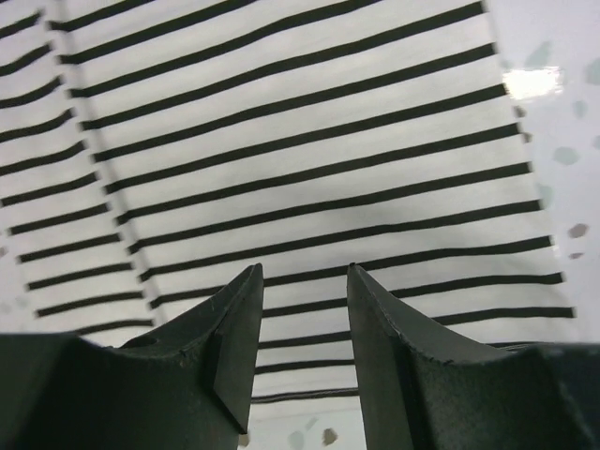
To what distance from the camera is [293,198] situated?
0.668ft

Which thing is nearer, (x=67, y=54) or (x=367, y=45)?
(x=367, y=45)

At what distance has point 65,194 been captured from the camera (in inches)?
9.20

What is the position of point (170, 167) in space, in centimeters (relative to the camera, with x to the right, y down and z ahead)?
(-8.0, -3.7, 21.5)

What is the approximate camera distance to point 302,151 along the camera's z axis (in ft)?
0.648

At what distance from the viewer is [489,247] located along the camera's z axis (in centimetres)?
18.7

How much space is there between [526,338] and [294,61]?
0.620ft

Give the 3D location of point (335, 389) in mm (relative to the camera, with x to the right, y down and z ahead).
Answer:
(17, 95, 221)

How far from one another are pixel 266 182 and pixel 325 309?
80mm

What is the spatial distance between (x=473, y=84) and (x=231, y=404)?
172 millimetres

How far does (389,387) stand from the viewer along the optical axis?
74 mm

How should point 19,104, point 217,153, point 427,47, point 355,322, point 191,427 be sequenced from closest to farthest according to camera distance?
point 191,427, point 355,322, point 427,47, point 217,153, point 19,104

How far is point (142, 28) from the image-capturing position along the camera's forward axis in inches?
7.97

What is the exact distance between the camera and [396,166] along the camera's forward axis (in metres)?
0.189

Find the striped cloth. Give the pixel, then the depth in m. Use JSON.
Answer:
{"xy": [309, 141], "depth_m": 0.196}

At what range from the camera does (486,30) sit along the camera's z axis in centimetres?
17.0

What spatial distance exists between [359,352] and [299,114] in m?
0.128

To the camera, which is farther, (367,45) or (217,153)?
(217,153)
